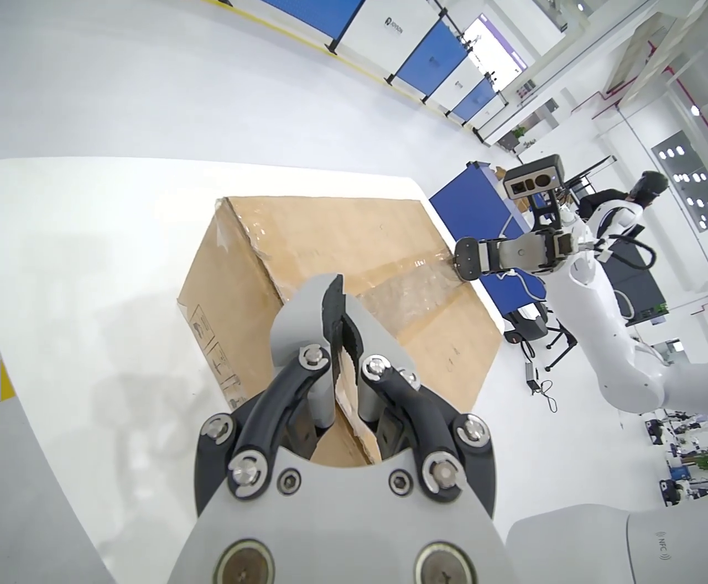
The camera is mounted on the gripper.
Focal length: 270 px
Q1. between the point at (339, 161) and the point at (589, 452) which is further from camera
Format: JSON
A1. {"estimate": "point at (589, 452)"}

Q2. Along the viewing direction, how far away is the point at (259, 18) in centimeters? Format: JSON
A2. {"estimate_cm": 219}

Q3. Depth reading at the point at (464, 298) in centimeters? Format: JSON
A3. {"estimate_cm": 35}

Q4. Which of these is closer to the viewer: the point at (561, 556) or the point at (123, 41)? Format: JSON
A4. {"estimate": "point at (561, 556)"}

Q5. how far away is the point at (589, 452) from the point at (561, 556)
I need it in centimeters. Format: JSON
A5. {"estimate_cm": 337}

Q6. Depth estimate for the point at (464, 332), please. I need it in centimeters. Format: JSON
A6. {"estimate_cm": 30}

